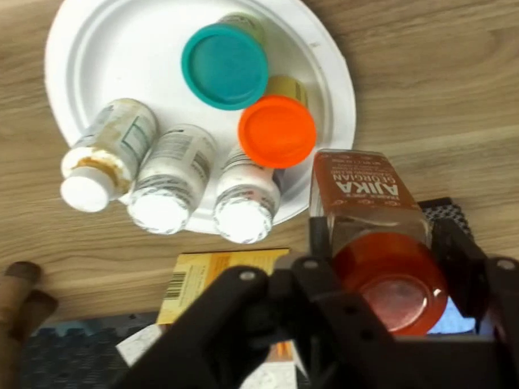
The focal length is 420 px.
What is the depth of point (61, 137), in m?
0.339
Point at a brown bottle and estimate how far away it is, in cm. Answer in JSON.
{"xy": [384, 265], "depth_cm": 13.6}
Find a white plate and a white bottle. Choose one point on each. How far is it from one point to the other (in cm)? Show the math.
White plate: pixel (129, 20), depth ~ 27.8 cm
White bottle: pixel (103, 159), depth ~ 25.6 cm
Gap across the image ~ 9.4 cm
Depth gap = 27.8 - 25.6 = 2.2 cm
Total distance = sqrt(gap across the image**2 + depth gap**2) = sqrt(9.4**2 + 2.2**2) = 9.7 cm
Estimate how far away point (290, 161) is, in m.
0.279
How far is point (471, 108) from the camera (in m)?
0.314
